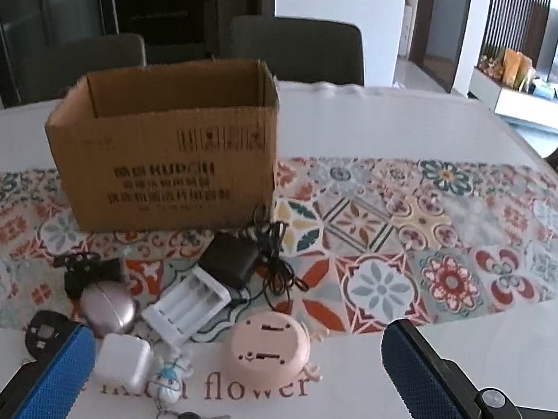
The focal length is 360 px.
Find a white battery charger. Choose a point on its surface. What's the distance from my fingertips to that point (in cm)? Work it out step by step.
Where the fingertips would meet: at (240, 320), depth ≈ 12.9 cm
White battery charger: at (185, 306), depth ≈ 32.4 cm
Ahead = object depth − fingertip depth = 32.4 − 12.9 = 19.5 cm
Right of the fingertips ≈ -4.9 cm
Down from the fingertips ≈ 4.2 cm
Total distance = √(ahead² + right² + down²) = √(19.5² + (-4.9)² + 4.2²) = 20.5 cm
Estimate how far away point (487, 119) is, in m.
0.644
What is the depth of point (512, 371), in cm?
25.6
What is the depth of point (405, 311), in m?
0.321
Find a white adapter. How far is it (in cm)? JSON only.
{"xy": [121, 360], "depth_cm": 26.4}
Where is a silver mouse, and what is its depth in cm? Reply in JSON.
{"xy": [108, 309], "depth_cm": 30.0}
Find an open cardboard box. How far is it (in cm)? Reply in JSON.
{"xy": [169, 166], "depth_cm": 33.7}
